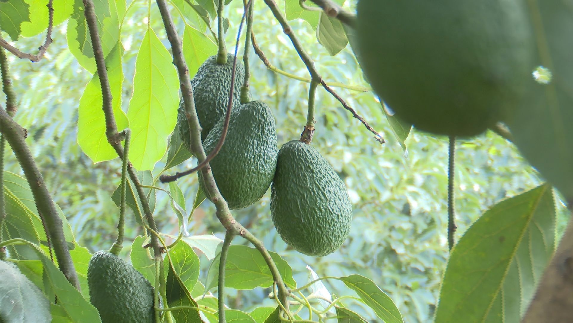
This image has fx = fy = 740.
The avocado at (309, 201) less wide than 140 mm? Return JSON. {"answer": true}
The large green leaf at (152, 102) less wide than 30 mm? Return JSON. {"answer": false}
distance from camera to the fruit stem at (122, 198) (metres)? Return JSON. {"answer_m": 0.60}
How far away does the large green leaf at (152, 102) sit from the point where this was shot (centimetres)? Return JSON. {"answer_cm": 78}
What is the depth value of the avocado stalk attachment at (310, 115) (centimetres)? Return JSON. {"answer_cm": 65}
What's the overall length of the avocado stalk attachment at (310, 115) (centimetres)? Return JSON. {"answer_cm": 6}
